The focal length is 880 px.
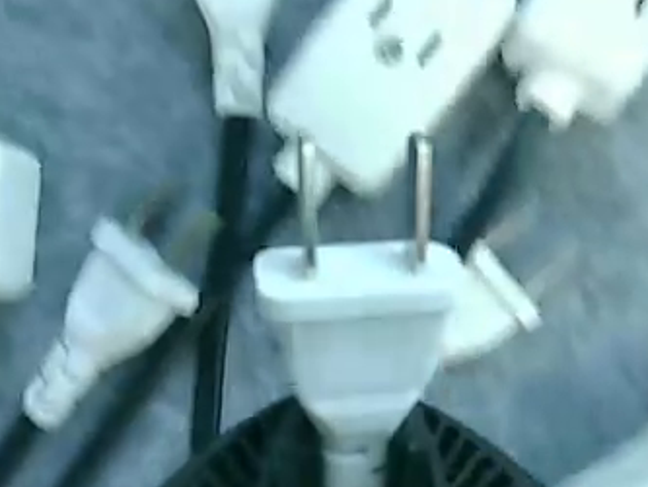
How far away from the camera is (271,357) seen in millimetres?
186

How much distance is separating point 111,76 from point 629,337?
123 millimetres

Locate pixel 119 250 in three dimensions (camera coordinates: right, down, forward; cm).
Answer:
(-4.0, 0.1, 17.9)

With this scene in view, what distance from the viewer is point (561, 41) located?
0.17 m

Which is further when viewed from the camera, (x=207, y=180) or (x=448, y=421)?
(x=207, y=180)

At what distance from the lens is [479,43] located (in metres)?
0.17

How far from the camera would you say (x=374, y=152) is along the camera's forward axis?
0.565ft

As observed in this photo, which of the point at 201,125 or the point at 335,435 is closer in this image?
the point at 335,435

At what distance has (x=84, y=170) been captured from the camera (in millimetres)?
190

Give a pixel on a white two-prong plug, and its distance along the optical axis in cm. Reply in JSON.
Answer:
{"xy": [355, 324], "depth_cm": 10.8}

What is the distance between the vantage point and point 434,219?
18.8 centimetres

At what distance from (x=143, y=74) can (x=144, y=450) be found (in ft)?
0.26

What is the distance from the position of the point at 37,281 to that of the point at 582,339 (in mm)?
114

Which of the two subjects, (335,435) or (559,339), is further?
(559,339)

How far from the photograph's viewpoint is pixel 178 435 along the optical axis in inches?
7.20

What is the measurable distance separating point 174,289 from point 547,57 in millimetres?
87

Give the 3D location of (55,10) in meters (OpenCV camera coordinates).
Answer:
(-0.056, -0.049, 0.195)

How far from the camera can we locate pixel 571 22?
0.17 meters
